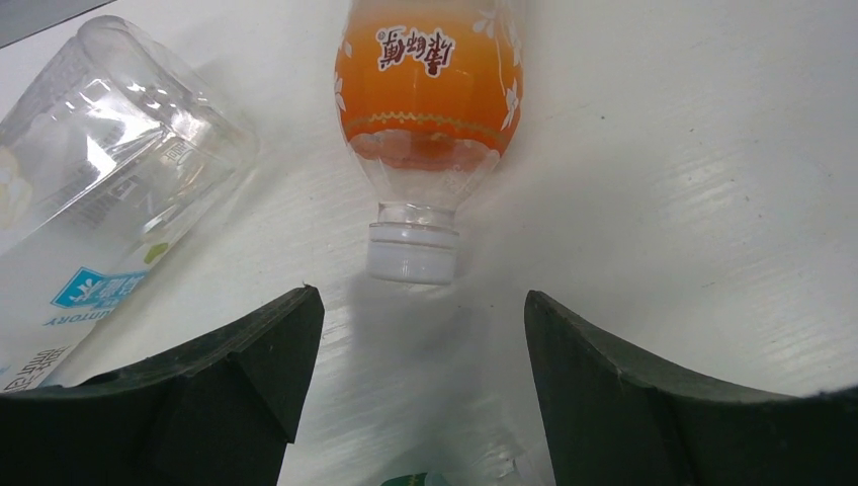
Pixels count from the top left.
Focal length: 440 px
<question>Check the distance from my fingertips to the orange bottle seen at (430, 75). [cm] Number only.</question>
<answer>7.0</answer>
